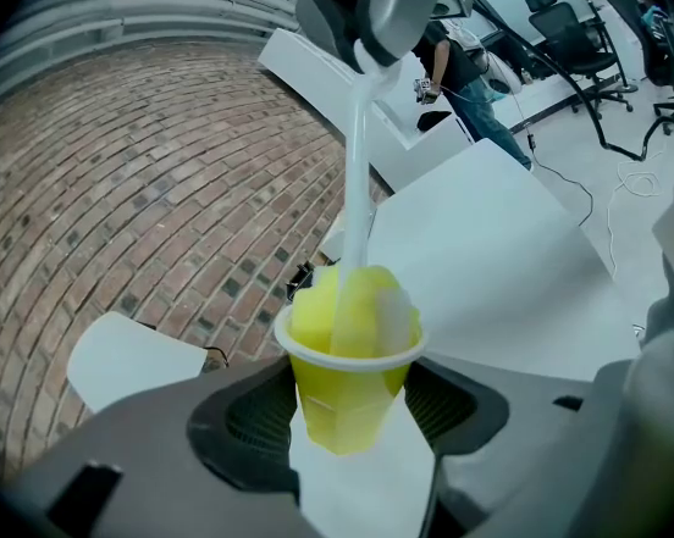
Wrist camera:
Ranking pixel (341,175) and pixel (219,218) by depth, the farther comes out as pixel (341,175).
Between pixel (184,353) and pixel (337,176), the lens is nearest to pixel (184,353).
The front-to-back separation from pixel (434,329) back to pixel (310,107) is 0.82 metres.
